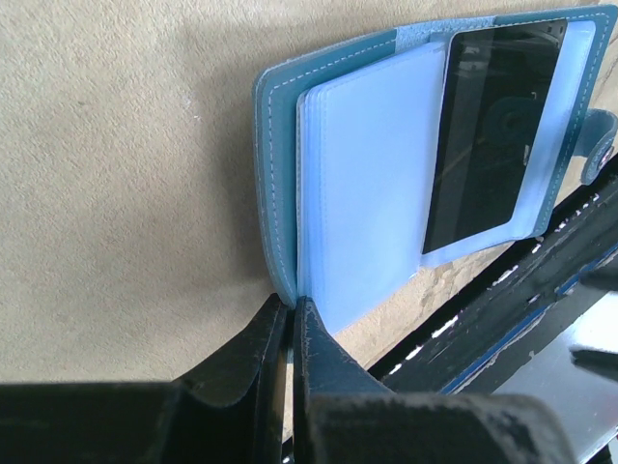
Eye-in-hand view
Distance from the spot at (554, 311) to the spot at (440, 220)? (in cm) Approx. 17.2cm.
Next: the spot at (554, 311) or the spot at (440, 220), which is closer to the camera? The spot at (440, 220).
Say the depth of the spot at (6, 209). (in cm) Approx. 10.7cm.
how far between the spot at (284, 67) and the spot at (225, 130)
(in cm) Approx. 3.4cm.
